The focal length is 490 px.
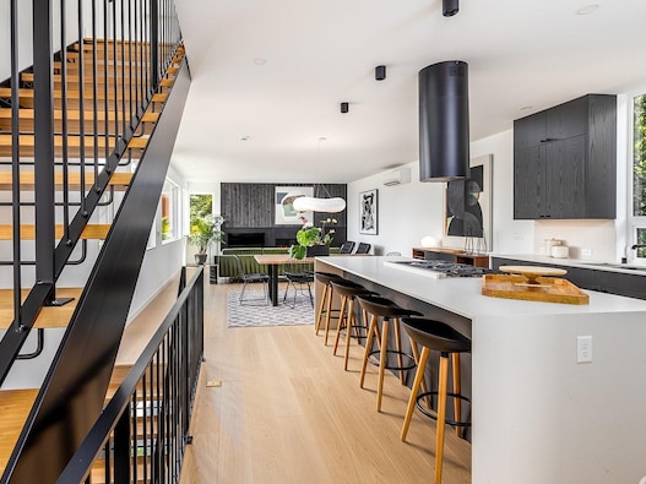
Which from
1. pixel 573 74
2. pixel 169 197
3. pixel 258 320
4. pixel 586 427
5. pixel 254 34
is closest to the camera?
pixel 586 427

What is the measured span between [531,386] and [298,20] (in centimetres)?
248

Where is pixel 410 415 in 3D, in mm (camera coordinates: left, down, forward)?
(-487, 973, 2728)

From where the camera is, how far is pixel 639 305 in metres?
2.27

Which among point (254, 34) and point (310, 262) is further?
point (310, 262)

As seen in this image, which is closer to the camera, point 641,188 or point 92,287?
point 92,287

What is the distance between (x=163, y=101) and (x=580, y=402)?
8.96 feet

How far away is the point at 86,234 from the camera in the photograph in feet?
5.70

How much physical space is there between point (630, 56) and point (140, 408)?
4504mm

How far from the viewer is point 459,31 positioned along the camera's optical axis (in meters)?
3.18

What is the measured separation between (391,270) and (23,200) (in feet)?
8.58

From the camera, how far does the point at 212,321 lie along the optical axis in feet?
20.7

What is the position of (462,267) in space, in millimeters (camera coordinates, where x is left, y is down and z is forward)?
(-1099, 202, 3829)

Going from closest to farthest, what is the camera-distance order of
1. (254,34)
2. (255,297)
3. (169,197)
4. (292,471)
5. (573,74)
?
(292,471) → (254,34) → (573,74) → (255,297) → (169,197)

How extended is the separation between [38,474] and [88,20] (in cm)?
474

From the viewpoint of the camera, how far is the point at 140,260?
6.99 ft

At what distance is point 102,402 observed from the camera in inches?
66.5

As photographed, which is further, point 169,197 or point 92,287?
point 169,197

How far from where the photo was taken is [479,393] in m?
1.99

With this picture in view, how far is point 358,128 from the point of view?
6.31 meters

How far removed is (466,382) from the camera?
2869mm

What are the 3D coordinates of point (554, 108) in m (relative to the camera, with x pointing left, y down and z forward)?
(-2.45, -1.41, 5.14)

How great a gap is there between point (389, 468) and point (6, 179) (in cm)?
220
